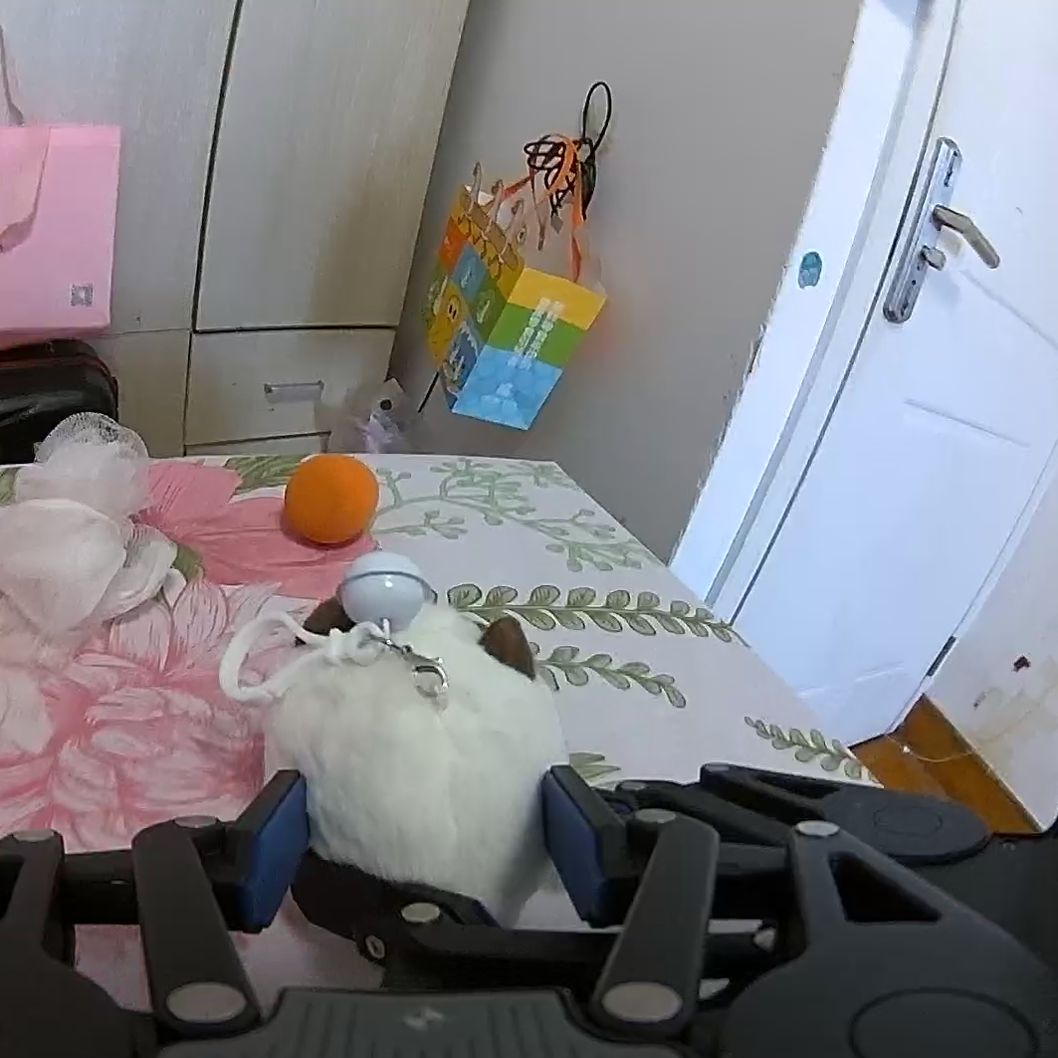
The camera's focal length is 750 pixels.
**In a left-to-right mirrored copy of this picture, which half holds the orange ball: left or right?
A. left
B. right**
B

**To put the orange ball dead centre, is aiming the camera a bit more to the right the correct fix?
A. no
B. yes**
A

